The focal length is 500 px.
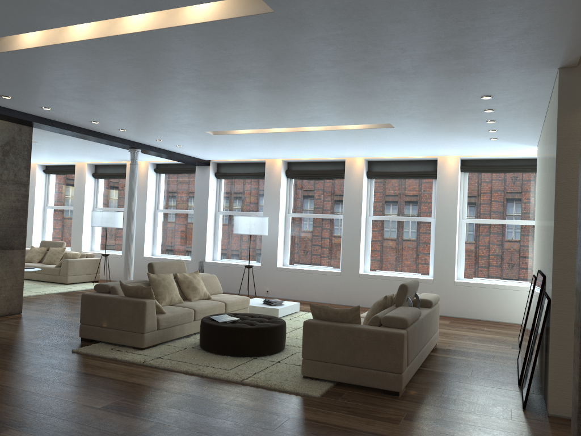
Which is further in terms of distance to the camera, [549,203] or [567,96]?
[549,203]

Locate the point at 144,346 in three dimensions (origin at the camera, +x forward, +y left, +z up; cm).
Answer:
(581, 169, -148)

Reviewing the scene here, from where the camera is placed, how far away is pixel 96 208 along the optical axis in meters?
13.5

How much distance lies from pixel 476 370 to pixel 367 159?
18.0ft

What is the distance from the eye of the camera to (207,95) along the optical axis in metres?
5.84

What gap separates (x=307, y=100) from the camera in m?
5.86

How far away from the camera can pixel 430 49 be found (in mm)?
4087

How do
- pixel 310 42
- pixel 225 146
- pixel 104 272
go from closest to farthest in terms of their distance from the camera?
pixel 310 42 < pixel 225 146 < pixel 104 272

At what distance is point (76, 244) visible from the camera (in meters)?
13.3

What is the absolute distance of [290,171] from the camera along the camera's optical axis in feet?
36.4

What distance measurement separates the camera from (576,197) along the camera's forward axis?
4286 mm

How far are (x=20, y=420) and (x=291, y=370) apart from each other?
8.31 feet

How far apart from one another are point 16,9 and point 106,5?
721mm

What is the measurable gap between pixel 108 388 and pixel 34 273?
853 cm

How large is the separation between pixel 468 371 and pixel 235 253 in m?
6.98

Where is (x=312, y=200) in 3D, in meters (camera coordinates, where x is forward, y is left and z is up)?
(11.03, -0.48, 0.38)

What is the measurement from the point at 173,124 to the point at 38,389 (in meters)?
4.34

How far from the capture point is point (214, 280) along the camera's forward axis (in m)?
8.25

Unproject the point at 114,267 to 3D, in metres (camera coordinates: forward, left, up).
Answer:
(12.71, 4.44, -1.24)

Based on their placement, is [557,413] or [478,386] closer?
[557,413]

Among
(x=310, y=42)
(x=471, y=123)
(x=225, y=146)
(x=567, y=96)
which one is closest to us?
(x=310, y=42)

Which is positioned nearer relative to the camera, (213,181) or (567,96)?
(567,96)

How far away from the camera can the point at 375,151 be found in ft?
30.2
